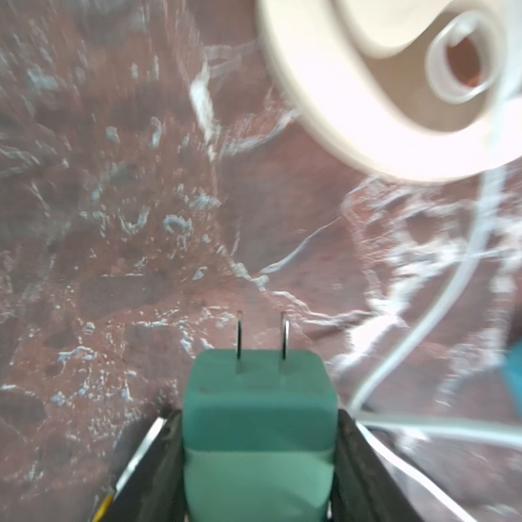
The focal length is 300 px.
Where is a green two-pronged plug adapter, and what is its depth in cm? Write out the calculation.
Position in the image: (259, 405)
Edge pixels: (182, 417), (337, 417)
Size in the image = 337 - 182 = 155 px
Real size ≈ 3.9 cm
Depth = focal length × real size / size in the image = 300 × 3.9 / 155 = 7.5 cm
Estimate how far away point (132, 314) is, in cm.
17.6
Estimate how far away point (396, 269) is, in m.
0.192
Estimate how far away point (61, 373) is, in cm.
17.2
